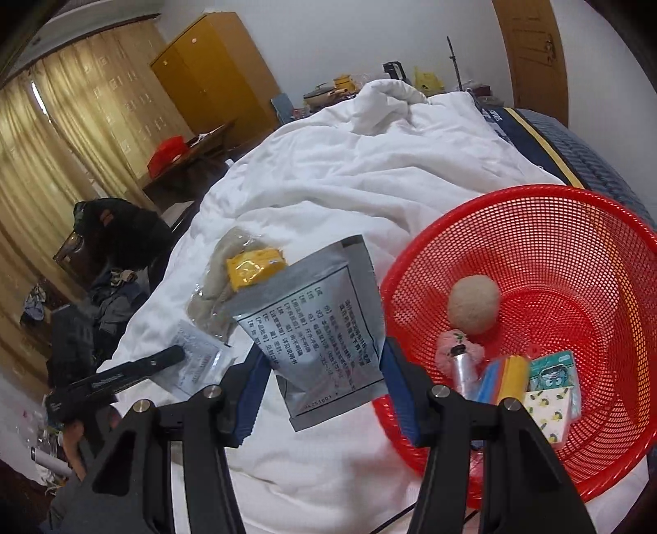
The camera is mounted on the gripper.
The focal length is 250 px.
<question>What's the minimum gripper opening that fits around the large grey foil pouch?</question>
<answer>5.5 cm.</answer>
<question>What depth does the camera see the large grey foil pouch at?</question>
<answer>10.5 cm.</answer>
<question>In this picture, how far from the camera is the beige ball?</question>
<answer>23.9 cm.</answer>
